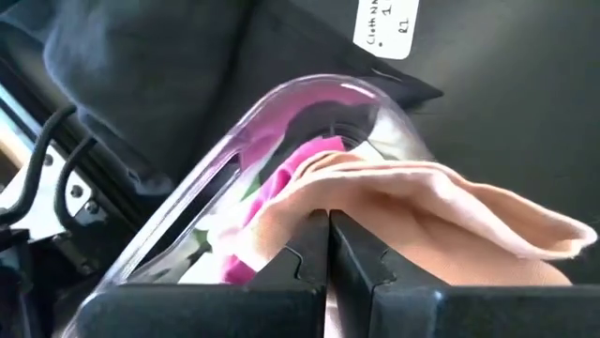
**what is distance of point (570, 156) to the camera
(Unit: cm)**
Approximately 17.7 cm.

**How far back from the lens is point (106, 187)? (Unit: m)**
Estimated at 0.199 m.

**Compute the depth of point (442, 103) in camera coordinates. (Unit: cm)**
About 18.3 cm.

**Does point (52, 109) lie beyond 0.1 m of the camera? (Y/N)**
Y

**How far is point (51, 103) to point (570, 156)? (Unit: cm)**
Around 34.6 cm.

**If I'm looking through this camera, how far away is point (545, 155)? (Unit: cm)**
The depth is 17.9 cm.

